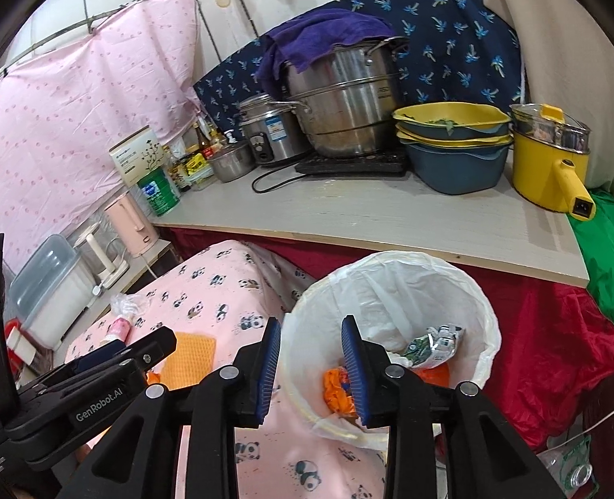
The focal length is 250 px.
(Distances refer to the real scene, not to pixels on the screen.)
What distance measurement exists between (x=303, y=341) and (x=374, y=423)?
26.2 centimetres

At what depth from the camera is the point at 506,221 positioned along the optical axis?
0.299 m

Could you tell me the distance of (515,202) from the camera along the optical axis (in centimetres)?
32.3

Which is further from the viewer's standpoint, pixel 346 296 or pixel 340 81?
pixel 340 81

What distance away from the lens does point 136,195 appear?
3.000 ft

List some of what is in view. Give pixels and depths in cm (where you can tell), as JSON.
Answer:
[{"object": "yellow electric pot", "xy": [547, 170]}, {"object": "counter", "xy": [390, 218], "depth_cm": 39.2}, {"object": "white liner", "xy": [390, 283], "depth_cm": 35.5}, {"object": "rice cooker", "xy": [269, 129], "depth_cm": 71.8}, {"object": "big steel pot", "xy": [341, 109], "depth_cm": 46.2}, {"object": "orange wrapper", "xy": [335, 390], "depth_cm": 32.1}]

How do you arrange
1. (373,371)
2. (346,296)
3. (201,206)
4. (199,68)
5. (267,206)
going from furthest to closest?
(199,68)
(201,206)
(267,206)
(346,296)
(373,371)

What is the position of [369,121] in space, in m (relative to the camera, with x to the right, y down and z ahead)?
(0.132, -0.273, 0.474)

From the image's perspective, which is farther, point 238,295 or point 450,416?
point 238,295

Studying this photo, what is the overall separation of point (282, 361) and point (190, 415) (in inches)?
8.30

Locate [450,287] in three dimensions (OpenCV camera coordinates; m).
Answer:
(0.187, 0.048, 0.286)

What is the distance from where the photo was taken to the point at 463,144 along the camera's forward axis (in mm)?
307

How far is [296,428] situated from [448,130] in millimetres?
418

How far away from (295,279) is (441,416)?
61.1cm

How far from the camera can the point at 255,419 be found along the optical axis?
64mm

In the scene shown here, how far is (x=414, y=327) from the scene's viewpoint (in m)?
0.382

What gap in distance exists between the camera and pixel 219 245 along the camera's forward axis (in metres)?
0.572

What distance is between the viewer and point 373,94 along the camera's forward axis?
43.7 cm
